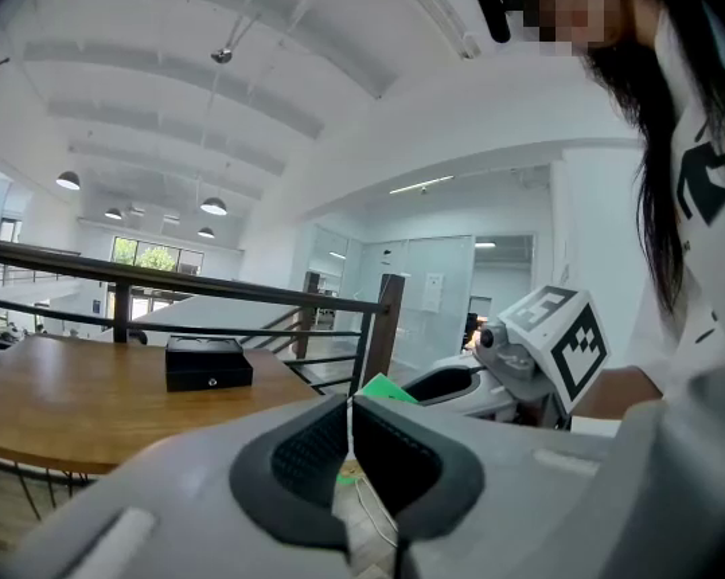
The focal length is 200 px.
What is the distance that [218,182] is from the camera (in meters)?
3.970

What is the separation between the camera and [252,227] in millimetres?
4824

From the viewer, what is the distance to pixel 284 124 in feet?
8.555

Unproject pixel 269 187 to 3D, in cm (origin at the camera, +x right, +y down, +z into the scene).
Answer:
(-223.8, -252.5, 437.7)

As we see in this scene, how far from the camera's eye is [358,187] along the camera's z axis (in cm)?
205.0

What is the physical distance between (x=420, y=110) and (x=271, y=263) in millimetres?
3673

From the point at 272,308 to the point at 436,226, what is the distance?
2993mm

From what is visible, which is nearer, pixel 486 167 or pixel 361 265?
pixel 486 167

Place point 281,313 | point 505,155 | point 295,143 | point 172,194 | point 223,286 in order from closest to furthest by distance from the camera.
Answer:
point 223,286
point 505,155
point 281,313
point 295,143
point 172,194

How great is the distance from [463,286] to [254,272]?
4548mm

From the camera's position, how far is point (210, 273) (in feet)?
17.131

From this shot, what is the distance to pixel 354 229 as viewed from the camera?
4.452m

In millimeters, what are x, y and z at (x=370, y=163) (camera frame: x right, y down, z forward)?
(98, -1341, 1959)

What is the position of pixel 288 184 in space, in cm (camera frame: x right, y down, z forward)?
(-140.6, -204.3, 352.5)

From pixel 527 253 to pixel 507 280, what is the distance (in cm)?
87.5

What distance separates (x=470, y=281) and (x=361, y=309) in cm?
230.5

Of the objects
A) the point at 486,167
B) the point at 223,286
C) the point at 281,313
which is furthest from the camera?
the point at 281,313

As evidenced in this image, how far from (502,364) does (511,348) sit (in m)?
0.017

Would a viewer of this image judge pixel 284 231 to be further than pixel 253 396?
Yes

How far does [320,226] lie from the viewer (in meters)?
4.023

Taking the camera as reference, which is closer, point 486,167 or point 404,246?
point 486,167

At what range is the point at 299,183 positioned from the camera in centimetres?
317.6

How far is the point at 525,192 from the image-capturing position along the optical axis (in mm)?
2485
